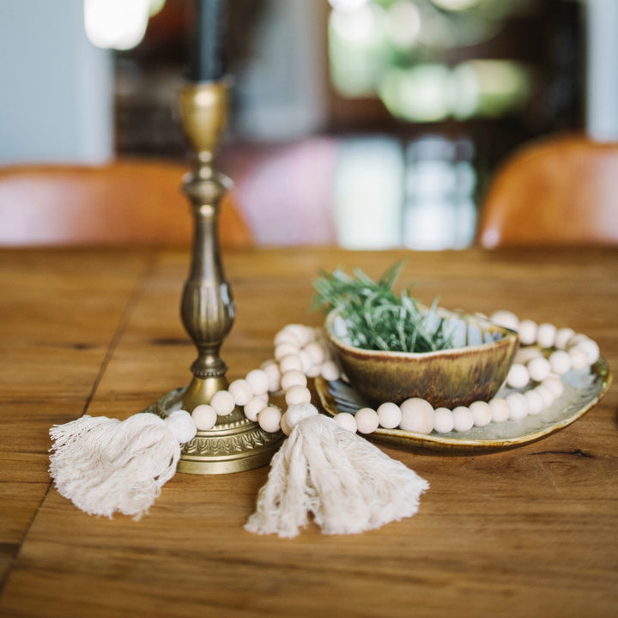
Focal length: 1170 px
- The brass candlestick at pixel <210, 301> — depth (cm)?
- 66.2 cm
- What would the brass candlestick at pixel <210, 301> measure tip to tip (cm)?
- 21.9 cm
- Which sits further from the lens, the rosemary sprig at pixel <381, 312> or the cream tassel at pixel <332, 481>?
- the rosemary sprig
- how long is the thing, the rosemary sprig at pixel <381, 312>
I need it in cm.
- 9.3 cm
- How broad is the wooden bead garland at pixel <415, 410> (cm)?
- 1.9 cm
